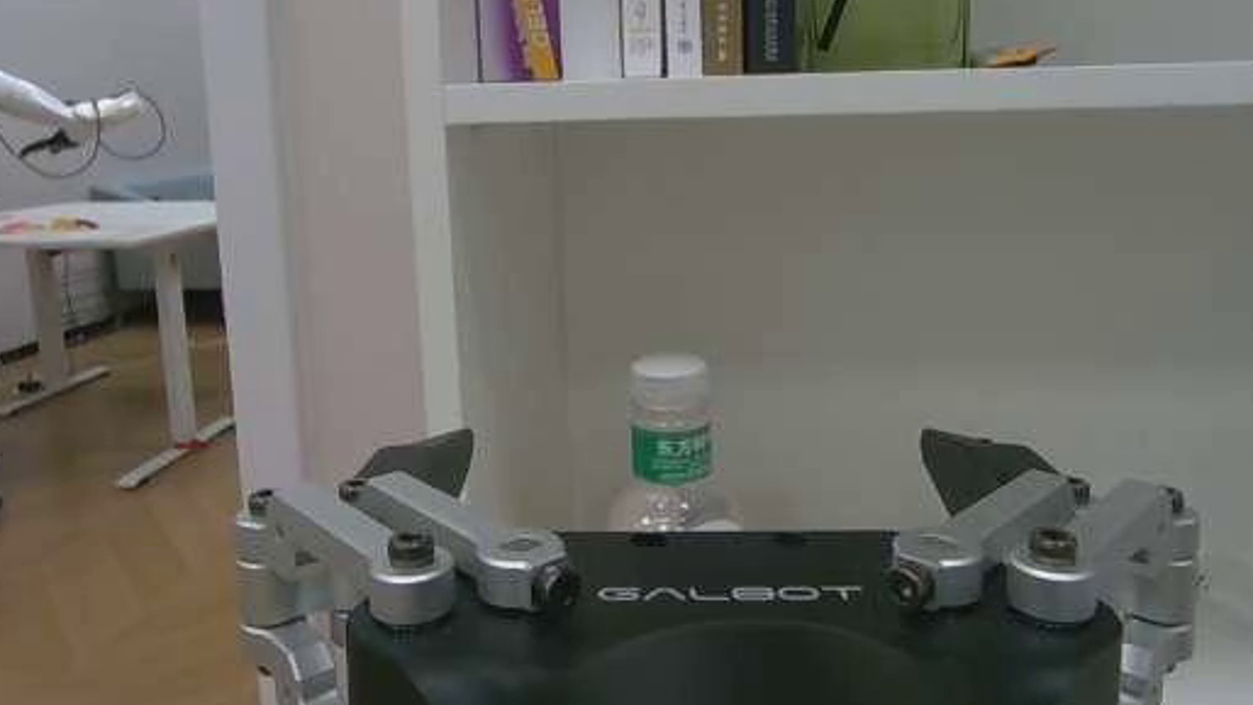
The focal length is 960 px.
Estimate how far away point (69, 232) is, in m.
2.781
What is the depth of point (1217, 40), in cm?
61.6
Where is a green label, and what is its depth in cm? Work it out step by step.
Position in the image: (664, 457)
Opposite edges: (632, 454), (710, 454)
Size in the image = 710 - 632 = 78 px
Physical size ~ 3.9 cm
Distance from the camera = focal length * physical size / size in the image = 960 * 3.9 / 78 = 48.0 cm
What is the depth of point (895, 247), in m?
0.656
